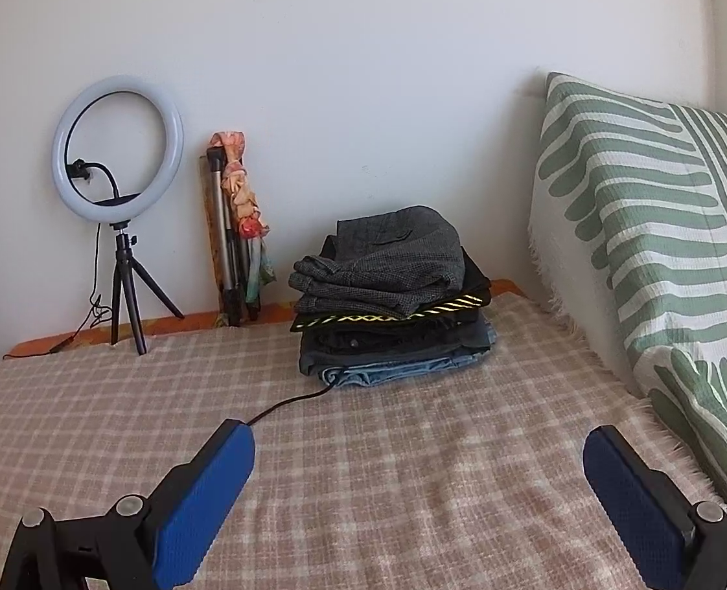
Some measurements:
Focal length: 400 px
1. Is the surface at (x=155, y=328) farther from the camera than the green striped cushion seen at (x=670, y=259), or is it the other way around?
The surface at (x=155, y=328).
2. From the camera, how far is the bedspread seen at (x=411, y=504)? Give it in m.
About 0.33 meters.
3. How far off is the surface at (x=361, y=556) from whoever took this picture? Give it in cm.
About 28 centimeters.
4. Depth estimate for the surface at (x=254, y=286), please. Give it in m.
About 0.66 meters.
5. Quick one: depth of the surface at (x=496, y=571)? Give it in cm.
About 26 centimeters.
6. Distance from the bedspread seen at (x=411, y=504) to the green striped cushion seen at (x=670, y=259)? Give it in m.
About 0.50 meters.
